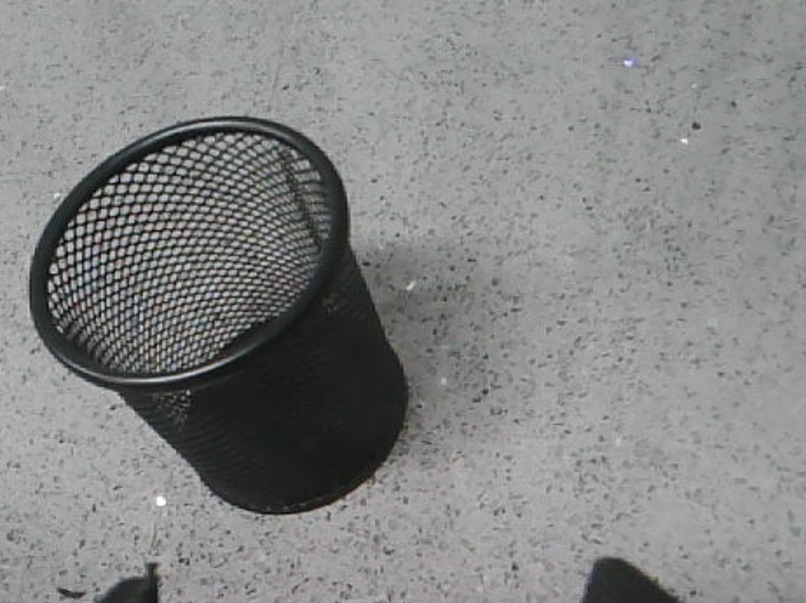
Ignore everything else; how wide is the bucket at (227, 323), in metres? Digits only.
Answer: 0.082
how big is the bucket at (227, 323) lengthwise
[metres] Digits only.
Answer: 0.123
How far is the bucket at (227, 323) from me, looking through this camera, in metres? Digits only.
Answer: 0.312
